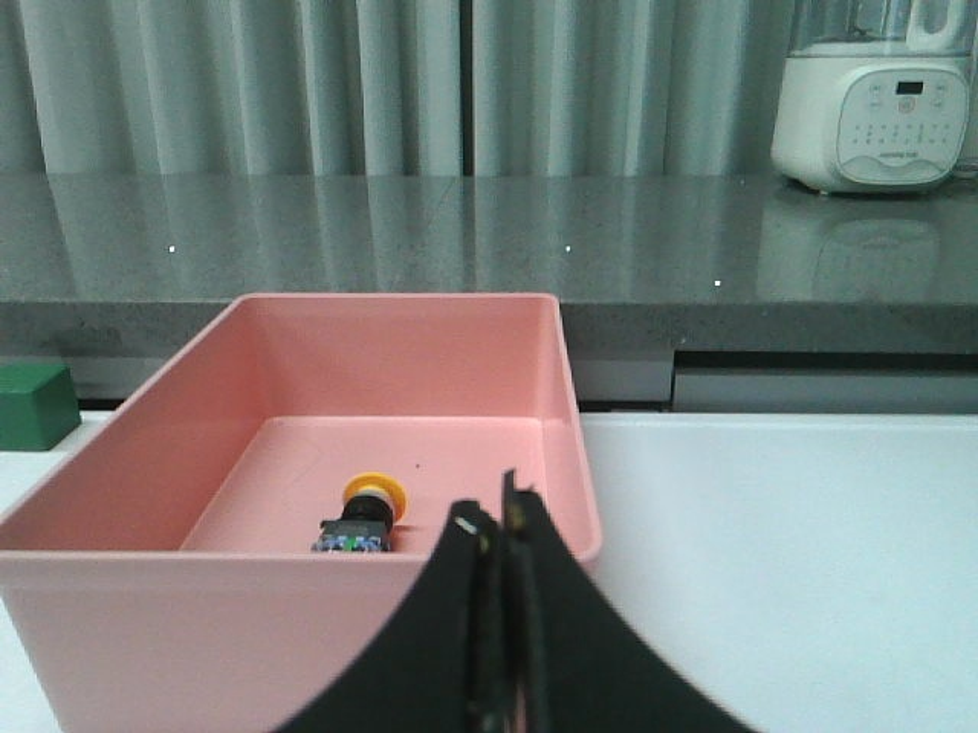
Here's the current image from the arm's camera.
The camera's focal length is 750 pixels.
From the gripper's perspective, how far above or below its aim is the pink bin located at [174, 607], in inches? Use signs: + is down.

4.8

Relative to my fingertips, how far to the side is the pink bin, in inches? Positive means right.

-4.8

How much more forward travel do the fingers need to be level with the pink bin, in inches?

5.4

